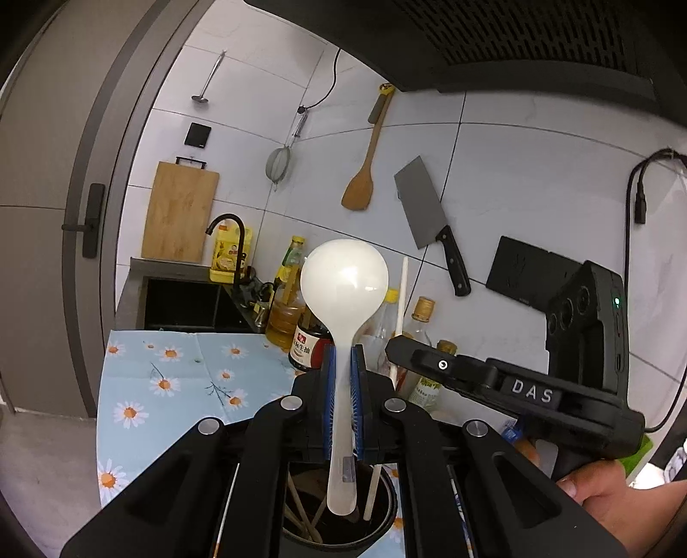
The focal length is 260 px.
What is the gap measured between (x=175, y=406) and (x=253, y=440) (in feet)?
1.32

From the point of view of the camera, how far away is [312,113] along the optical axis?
0.87 m

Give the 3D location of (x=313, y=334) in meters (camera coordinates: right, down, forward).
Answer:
(-0.068, 0.102, 0.565)

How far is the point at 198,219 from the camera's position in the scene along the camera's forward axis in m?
0.89

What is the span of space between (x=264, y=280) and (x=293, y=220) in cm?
27.5

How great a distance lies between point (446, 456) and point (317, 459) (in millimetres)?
39

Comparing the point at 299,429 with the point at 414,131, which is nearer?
the point at 299,429

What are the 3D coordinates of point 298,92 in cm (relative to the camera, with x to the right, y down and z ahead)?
(-20.4, -85.8, 92.9)

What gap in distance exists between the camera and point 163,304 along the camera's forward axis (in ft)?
2.72

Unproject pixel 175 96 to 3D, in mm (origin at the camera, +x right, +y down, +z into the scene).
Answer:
(-634, -714, 646)

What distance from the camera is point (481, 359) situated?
388 millimetres

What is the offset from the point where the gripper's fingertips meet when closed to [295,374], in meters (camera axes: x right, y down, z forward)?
(-0.109, 0.160, 0.429)

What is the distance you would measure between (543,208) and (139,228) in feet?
3.88

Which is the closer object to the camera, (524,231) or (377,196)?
(524,231)

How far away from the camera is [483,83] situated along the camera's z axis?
13.98 inches

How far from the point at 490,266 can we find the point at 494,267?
0.038 ft

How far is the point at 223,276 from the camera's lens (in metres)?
0.97

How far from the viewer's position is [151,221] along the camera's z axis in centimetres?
77.1

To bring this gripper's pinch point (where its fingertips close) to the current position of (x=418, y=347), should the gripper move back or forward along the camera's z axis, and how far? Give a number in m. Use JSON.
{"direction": "forward", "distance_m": 0.027}

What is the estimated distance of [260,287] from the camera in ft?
2.91

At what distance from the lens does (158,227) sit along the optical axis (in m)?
0.80

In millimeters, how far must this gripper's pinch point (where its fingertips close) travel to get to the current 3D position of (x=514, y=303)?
347

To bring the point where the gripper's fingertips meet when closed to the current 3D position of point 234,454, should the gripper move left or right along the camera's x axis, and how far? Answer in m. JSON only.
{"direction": "left", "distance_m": 0.032}

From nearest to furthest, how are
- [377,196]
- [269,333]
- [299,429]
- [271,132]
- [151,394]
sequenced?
[299,429] → [151,394] → [377,196] → [269,333] → [271,132]

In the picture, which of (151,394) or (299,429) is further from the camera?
(151,394)

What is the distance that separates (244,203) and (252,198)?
40mm

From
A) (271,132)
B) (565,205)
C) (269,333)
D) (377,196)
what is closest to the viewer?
(565,205)
